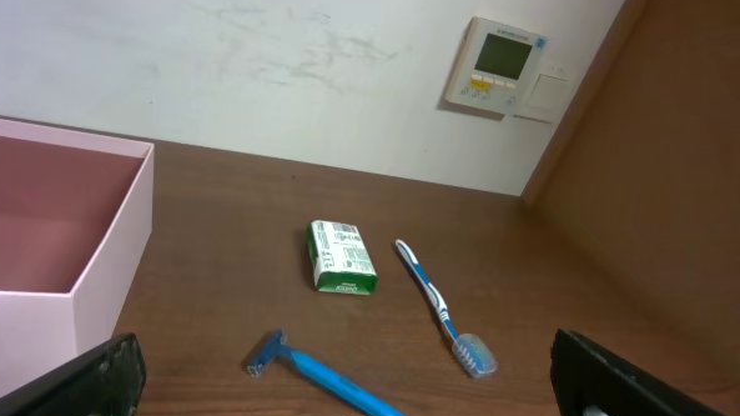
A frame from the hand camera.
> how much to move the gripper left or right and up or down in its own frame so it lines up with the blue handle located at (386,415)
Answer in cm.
right: 3.3cm / down: 17.2cm
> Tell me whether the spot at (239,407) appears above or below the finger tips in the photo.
below
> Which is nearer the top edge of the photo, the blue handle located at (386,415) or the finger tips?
the finger tips
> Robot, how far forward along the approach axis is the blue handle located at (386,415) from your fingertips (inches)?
approximately 4.7in
